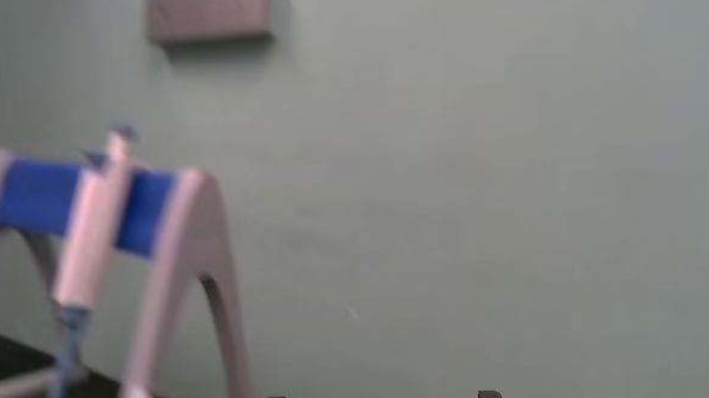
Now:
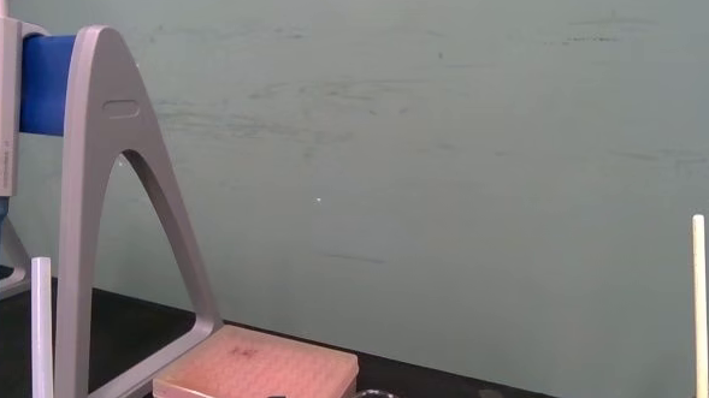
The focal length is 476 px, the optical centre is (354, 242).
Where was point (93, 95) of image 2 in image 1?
[184, 230]
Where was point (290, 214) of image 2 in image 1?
[329, 326]
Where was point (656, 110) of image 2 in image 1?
[693, 264]
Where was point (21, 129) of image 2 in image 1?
[113, 248]
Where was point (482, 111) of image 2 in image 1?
[521, 249]
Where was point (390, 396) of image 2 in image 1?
out of view
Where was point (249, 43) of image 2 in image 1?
[309, 169]
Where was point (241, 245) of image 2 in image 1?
[278, 351]
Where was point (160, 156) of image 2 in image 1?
[229, 281]
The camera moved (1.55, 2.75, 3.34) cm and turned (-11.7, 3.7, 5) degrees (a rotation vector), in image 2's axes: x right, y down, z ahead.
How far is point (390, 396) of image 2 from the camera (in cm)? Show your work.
In image 1: out of view, so can't triangulate
Depth by eye ≈ 29.6 cm
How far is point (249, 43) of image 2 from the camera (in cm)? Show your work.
In image 1: (309, 169)
Lens distortion: small
Corrected for the turn = (309, 169) rotated by (11.7, -3.7, -5) degrees = (263, 70)
Shift in y = 70 - 43 = 27 px
Pixels from centre = 70 - 242 = -172 px
Depth = (focal length · move down - pixels from centre · move ahead) / shift = (476 · 2.75 - (-172) · 3.34) / 27 = (1309 - (-574.48)) / 27 = 1883.48 / 27 = 69.8 cm
